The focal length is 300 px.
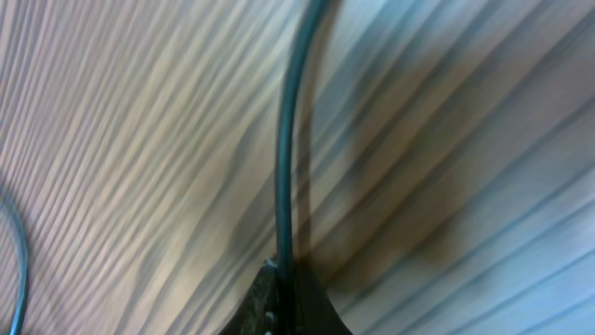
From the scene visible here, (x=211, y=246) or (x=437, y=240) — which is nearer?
(x=437, y=240)

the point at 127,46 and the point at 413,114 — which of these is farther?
the point at 127,46

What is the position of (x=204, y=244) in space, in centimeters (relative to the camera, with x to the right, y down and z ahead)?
(-3.2, 2.7, 10.5)

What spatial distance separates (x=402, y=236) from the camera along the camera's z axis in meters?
0.081

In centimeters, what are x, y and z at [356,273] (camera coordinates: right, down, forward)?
(1.8, 3.1, 8.8)

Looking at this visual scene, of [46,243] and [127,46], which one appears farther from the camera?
[46,243]

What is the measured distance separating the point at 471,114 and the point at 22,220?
18.4cm

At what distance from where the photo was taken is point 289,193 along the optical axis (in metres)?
0.088

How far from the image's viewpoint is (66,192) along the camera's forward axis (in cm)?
12.3

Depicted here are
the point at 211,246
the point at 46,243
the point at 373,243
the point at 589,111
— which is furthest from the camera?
the point at 46,243

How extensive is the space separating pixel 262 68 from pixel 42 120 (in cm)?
9.7

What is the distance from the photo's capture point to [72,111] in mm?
109

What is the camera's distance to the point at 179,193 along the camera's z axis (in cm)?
10.2

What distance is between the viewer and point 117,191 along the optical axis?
0.112 meters

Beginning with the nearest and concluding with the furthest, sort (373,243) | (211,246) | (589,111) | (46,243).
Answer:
1. (589,111)
2. (373,243)
3. (211,246)
4. (46,243)

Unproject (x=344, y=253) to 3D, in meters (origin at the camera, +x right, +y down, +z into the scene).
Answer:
(0.014, 0.025, 0.088)

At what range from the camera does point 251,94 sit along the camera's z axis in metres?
0.084

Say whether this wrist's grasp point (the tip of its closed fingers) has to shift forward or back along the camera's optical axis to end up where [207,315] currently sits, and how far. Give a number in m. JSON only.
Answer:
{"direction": "forward", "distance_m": 0.019}

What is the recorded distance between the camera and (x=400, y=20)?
68 millimetres

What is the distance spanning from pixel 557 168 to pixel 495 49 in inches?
1.15

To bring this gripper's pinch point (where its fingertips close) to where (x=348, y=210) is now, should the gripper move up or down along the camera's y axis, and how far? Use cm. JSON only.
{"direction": "up", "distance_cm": 2.2}

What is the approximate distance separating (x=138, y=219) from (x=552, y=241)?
126 mm

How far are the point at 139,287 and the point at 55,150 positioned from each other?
0.064 meters

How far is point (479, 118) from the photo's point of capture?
0.221 ft

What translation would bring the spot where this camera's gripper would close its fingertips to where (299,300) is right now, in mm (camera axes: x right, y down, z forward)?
(1, -4, -26)

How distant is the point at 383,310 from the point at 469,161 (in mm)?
49

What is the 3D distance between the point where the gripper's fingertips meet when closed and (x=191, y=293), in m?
0.045
